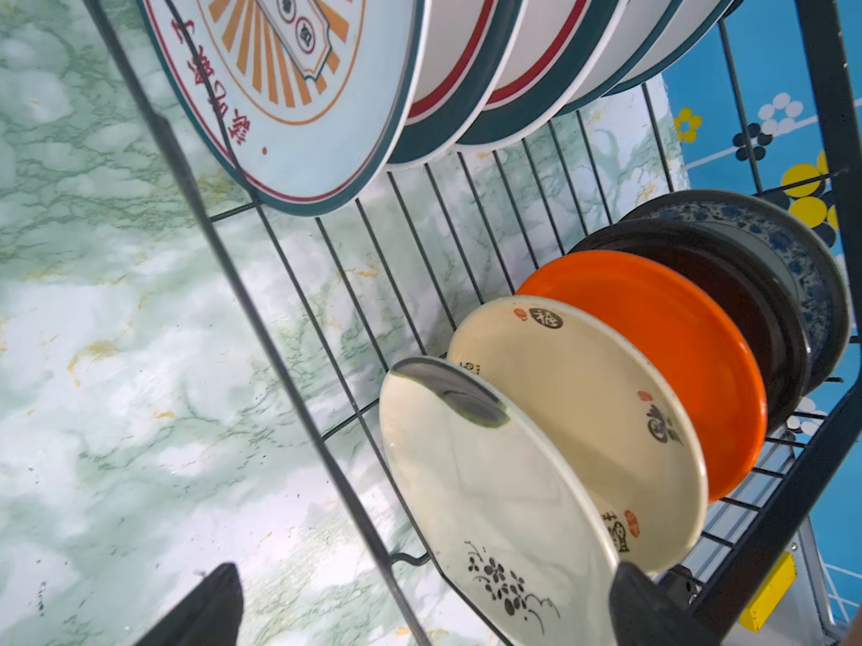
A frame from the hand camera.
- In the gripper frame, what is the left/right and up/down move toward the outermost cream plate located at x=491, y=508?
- Right by 3.4 cm, then down by 6.1 cm.
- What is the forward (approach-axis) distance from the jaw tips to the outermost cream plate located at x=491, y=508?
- ~8.0 cm.
